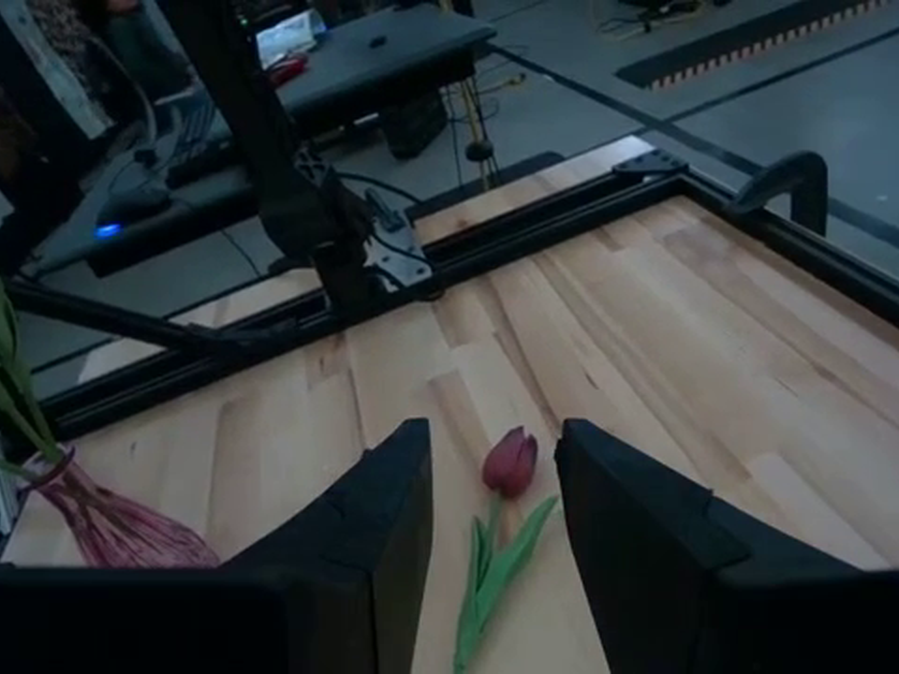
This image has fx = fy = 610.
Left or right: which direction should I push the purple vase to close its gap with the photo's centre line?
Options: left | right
right
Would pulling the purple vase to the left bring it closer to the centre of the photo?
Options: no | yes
no
